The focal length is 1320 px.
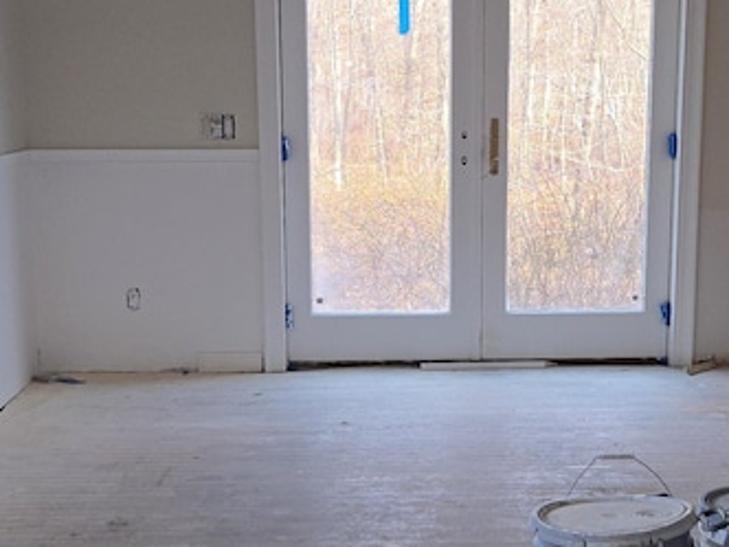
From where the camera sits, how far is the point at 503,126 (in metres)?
5.83

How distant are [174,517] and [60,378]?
2034 millimetres

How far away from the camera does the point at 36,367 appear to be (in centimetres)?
598

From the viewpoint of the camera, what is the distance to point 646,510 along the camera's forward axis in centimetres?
254

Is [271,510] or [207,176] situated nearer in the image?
[271,510]

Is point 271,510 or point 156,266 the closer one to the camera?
point 271,510

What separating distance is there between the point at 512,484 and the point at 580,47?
229 centimetres

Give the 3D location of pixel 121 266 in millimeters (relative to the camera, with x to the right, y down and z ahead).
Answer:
(-1087, -27, 5989)

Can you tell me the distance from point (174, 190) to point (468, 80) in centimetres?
139

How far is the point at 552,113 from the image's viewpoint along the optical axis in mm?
5826

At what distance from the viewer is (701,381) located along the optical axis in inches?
226

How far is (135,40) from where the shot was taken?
5821 millimetres

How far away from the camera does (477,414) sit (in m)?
5.21

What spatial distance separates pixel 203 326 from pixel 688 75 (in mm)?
2441

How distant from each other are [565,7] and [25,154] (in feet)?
7.96

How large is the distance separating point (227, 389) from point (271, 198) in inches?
34.7

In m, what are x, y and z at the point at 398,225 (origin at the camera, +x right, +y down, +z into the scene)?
(0.15, -0.22, 5.96)

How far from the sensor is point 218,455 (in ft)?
15.4

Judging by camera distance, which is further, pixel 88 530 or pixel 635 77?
pixel 635 77

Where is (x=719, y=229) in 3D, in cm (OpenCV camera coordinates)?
(161, -20, 591)

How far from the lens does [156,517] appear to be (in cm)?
405
